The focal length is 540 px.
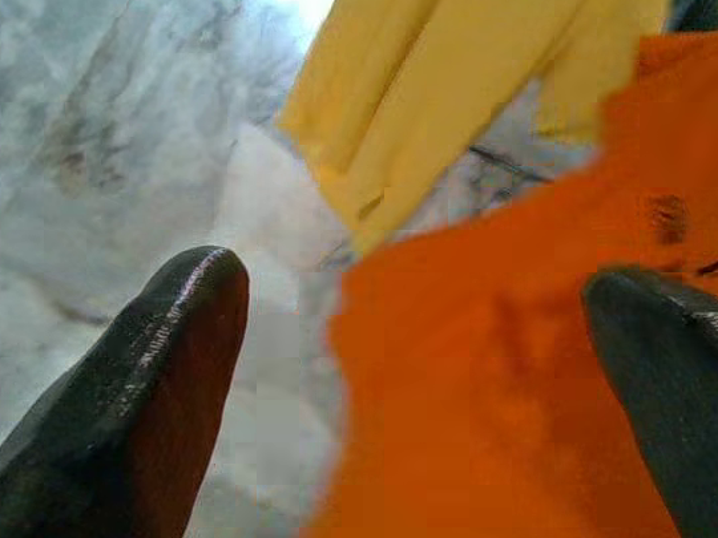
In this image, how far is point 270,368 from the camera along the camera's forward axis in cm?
81.4

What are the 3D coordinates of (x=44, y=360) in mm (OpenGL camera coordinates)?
(-417, -121, -739)

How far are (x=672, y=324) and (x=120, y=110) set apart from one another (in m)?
1.070

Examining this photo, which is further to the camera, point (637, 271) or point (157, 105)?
point (157, 105)

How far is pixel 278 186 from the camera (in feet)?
3.275

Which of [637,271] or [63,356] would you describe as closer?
[637,271]

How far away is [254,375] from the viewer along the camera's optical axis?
80.2 cm

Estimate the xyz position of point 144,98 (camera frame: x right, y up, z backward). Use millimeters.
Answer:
(-402, 321, -1017)

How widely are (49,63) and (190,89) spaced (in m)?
0.245

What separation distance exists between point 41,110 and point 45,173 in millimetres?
137

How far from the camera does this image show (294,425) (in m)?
0.781

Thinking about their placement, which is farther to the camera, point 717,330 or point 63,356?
point 63,356

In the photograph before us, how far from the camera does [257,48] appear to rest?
1195 millimetres

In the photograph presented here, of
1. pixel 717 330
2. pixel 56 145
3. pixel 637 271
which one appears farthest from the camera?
pixel 56 145

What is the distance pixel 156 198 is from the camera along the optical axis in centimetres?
91.3

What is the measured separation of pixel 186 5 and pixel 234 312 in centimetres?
131.4

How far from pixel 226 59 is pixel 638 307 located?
1.200 metres

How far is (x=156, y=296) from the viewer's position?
3.14 inches

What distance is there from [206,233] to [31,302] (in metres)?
0.265

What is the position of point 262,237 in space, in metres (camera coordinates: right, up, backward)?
(-0.163, 0.056, -0.929)

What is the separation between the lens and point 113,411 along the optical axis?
60 mm

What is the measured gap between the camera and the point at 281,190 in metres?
0.996

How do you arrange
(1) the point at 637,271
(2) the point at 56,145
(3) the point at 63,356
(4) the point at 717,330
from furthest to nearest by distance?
(2) the point at 56,145 → (3) the point at 63,356 → (1) the point at 637,271 → (4) the point at 717,330
